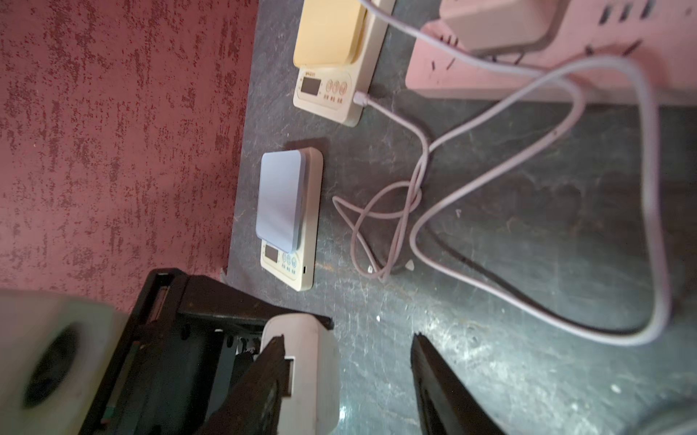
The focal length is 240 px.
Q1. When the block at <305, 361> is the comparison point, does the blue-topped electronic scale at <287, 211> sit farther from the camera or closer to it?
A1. Farther.

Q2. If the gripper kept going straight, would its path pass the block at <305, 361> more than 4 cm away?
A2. No.

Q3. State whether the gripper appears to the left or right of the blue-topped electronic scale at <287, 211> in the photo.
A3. Right.

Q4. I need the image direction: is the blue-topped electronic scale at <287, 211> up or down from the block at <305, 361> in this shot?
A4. Up.

